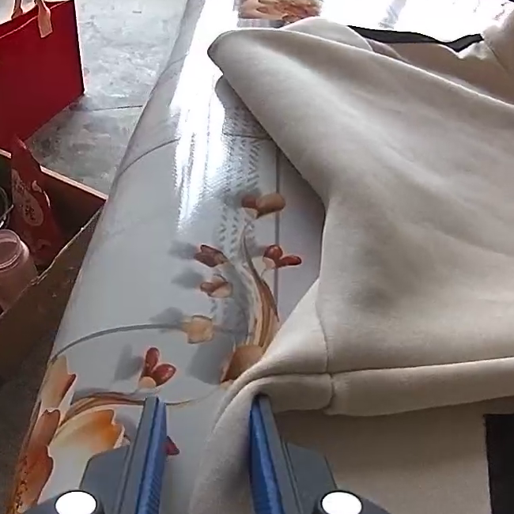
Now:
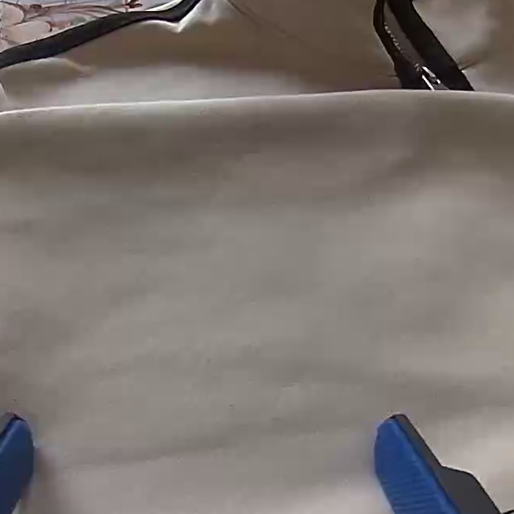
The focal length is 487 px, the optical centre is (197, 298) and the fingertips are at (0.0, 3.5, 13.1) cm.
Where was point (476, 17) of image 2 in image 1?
out of view
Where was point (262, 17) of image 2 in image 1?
[511, 65]
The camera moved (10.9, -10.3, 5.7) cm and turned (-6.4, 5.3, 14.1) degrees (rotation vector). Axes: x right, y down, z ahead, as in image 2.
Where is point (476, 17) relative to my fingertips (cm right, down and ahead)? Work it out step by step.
In image 1: out of view, so can't triangulate
Depth by eye ≈ 19.2 cm
Right of the camera ≈ 14.6 cm
Down from the camera ≈ -14.7 cm
Offset = (right, down, depth) - fingertips = (14.6, -14.7, 19.2) - (0.0, 3.5, 13.1) = (14.6, -18.2, 6.1) cm
Is that point where the fingertips would close? no
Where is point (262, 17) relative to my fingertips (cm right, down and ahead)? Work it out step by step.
In image 1: (511, 65)
Lens distortion: too large to triangulate
Depth by eye ≈ 18.1 cm
Right of the camera ≈ 2.8 cm
Down from the camera ≈ -11.9 cm
Offset = (right, down, depth) - fingertips = (2.8, -11.9, 18.1) - (0.0, 3.5, 13.1) = (2.8, -15.4, 5.0) cm
Is that point where the fingertips would close? no
